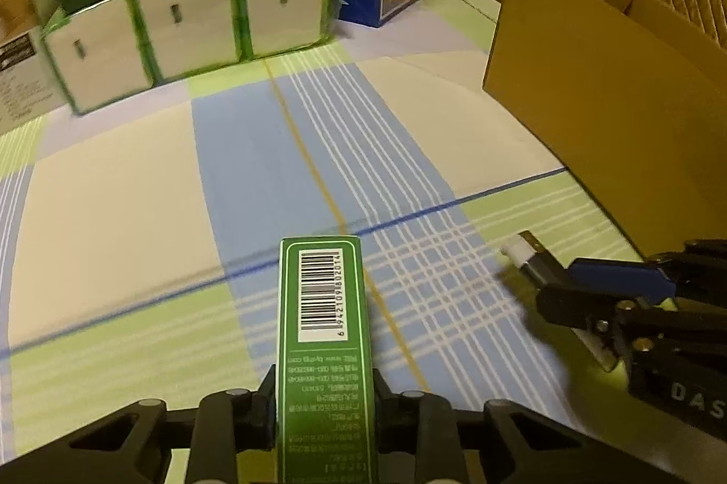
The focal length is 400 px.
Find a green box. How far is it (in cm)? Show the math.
Position in the image: (324, 373)
Edges: (277, 362), (371, 359)
Apparent size = sqrt((371 - 277)^2 + (362 - 359)^2) = 94 px
Physical size: about 3.0 cm
Depth = focal length * physical size / apparent size = 400 * 3.0 / 94 = 12.8 cm
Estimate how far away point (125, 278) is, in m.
0.21
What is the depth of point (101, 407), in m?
0.17
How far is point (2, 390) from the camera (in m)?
0.17
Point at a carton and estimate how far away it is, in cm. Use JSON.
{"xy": [648, 112], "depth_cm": 16.7}
